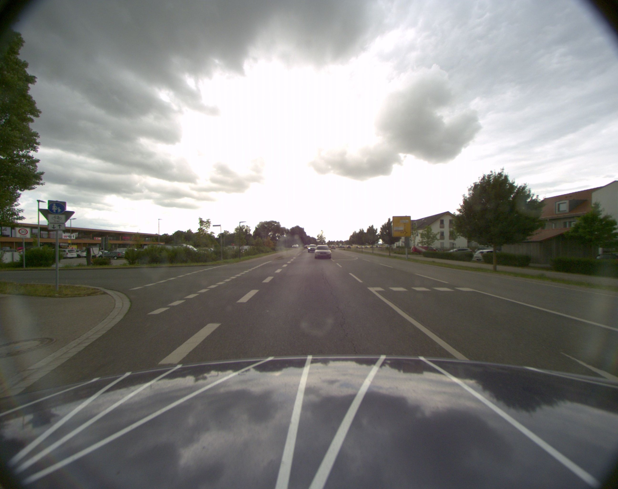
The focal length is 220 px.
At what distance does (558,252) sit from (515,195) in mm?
11214

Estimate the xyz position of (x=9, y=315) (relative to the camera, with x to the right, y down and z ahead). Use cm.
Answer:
(-759, 173, 548)

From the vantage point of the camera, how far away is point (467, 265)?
23143mm

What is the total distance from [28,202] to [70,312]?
15.7 feet

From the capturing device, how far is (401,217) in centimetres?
2914

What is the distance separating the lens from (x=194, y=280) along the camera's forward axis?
34.7ft

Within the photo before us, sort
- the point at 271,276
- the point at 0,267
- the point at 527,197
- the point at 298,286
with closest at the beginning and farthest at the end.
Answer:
the point at 298,286 → the point at 271,276 → the point at 527,197 → the point at 0,267

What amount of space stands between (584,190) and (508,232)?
3370cm

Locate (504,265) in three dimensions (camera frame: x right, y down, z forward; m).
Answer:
(19.80, 1.84, 22.08)

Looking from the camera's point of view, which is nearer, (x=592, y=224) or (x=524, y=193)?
(x=524, y=193)

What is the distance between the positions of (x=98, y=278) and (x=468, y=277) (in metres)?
20.1

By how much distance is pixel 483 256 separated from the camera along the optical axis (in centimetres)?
2450

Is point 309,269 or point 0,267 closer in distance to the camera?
point 309,269

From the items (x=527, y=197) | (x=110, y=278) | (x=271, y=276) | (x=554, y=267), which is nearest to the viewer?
(x=271, y=276)

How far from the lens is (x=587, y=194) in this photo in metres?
31.1

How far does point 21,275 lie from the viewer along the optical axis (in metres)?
14.5

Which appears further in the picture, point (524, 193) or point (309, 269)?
point (524, 193)

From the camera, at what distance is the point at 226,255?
24.2 meters

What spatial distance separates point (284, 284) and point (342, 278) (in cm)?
303

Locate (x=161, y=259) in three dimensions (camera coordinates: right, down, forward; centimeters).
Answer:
(-1474, 127, 2147)

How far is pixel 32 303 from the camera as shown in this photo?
22.0 ft

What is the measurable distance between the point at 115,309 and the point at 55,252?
71.1 feet

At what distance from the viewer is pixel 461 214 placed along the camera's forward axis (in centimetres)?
1685
